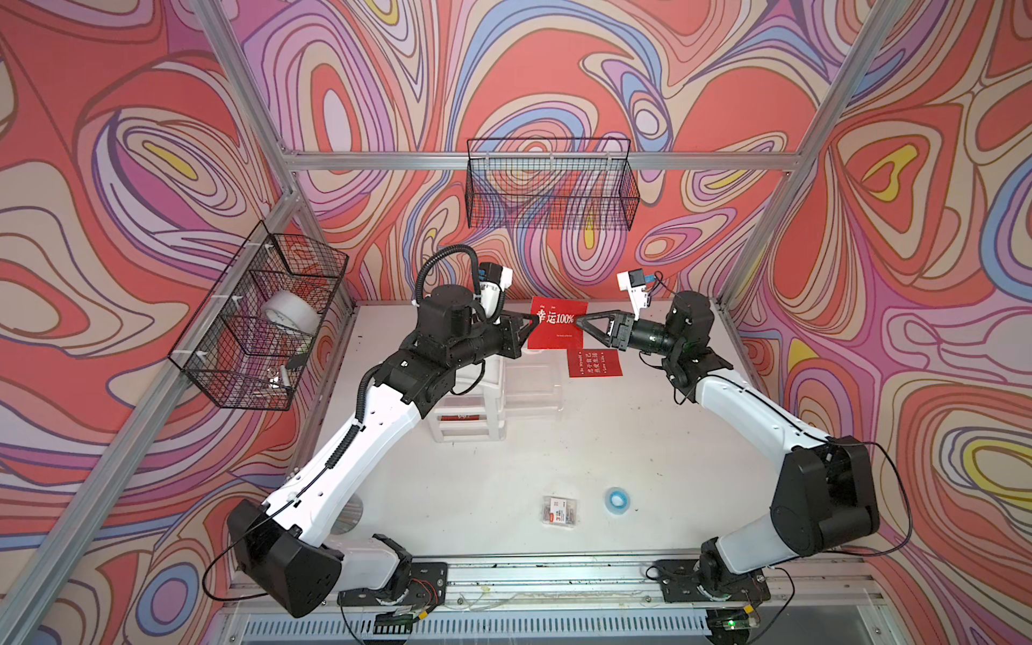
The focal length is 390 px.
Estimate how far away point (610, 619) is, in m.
0.718
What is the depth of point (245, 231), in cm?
77.4
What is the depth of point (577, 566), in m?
0.782
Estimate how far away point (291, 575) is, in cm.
37.6
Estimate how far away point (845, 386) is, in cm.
80.4
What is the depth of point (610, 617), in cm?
71.8
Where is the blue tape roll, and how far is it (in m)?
(618, 500), 0.848 m
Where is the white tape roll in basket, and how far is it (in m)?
(281, 307), 0.767 m
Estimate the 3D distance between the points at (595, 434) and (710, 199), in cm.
67.0
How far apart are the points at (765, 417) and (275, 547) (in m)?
0.582
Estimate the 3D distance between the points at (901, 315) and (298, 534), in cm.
96.6
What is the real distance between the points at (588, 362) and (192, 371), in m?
0.848
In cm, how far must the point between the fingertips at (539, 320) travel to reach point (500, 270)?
12.5
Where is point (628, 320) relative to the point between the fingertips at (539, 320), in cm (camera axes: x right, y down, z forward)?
15.3, 0.0, -0.7
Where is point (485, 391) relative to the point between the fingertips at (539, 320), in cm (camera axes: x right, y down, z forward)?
-10.1, 13.3, 8.2
